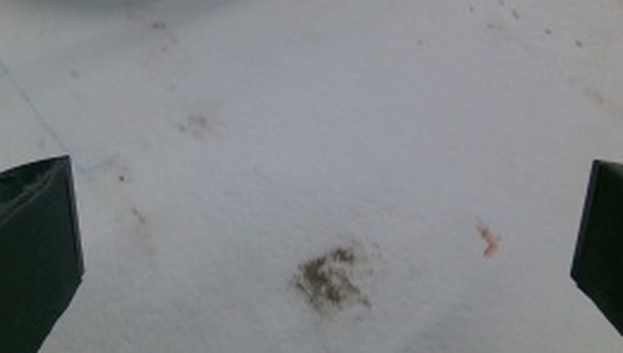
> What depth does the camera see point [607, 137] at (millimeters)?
210 millimeters
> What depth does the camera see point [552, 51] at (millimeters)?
235 millimeters
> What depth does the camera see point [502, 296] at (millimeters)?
166 millimeters
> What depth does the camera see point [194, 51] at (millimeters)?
206 millimeters
